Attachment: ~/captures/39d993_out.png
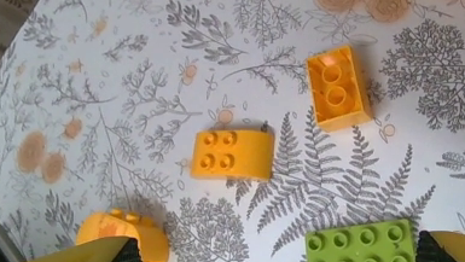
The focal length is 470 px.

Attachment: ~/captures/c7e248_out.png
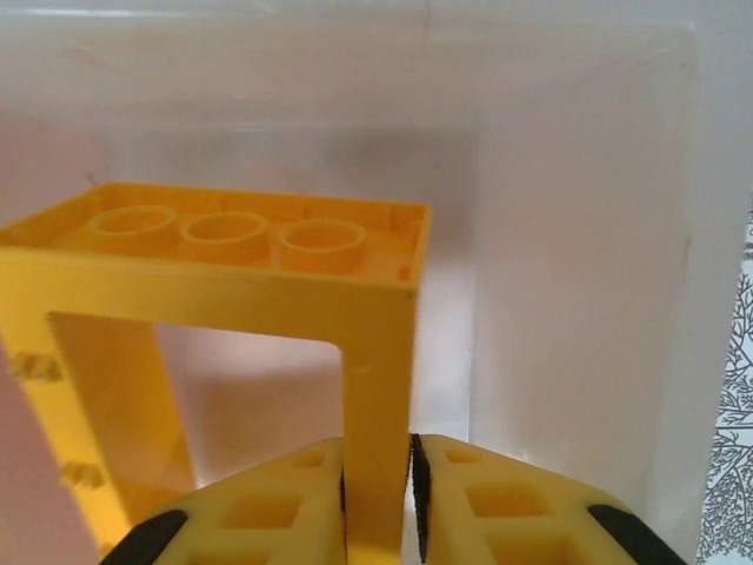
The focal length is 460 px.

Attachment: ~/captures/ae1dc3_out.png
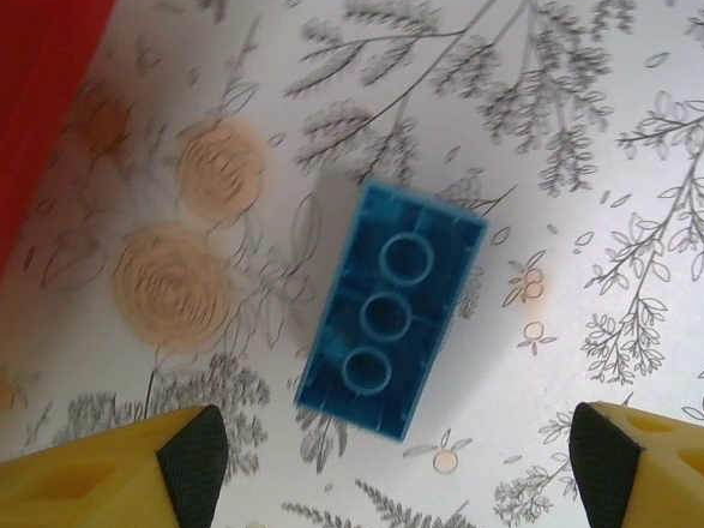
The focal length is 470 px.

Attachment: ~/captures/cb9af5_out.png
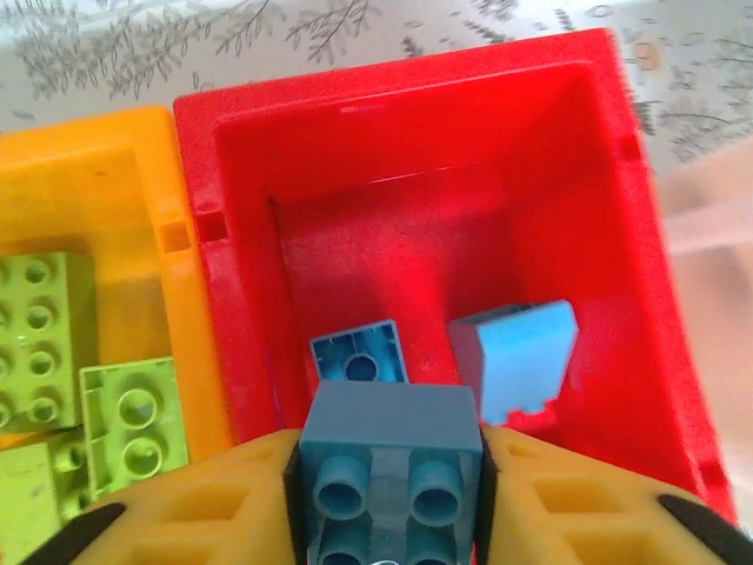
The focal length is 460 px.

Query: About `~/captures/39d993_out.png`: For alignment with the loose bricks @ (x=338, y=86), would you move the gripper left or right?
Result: Right.
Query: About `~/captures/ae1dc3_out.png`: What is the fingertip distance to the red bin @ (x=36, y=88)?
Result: 11.2 cm.
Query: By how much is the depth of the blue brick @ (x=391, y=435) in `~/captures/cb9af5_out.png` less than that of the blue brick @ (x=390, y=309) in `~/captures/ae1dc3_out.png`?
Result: 4.2 cm.
